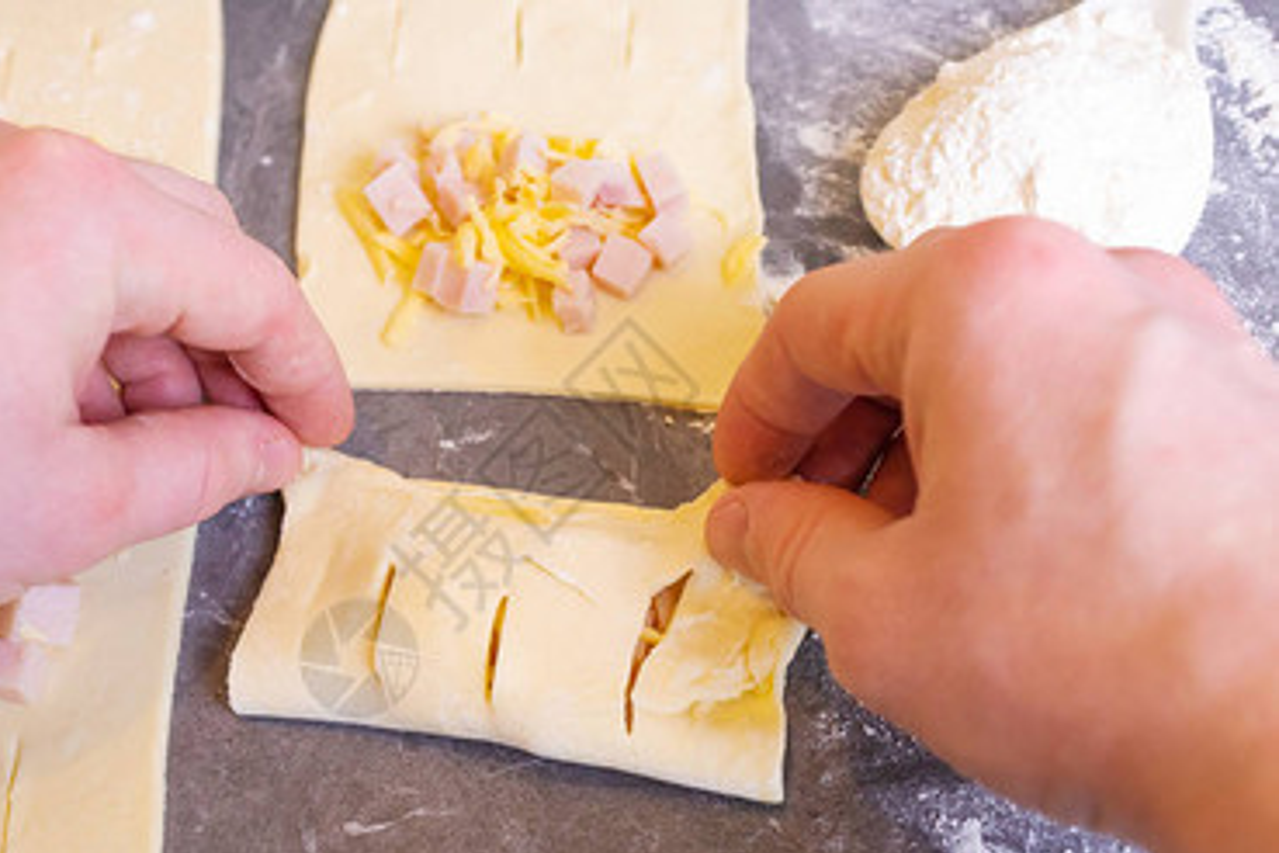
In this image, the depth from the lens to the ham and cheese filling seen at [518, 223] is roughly 43.3 centimetres.
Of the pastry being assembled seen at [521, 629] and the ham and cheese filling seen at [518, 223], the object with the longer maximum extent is the pastry being assembled.
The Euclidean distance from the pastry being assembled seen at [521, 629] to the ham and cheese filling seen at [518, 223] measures 9.8 centimetres.
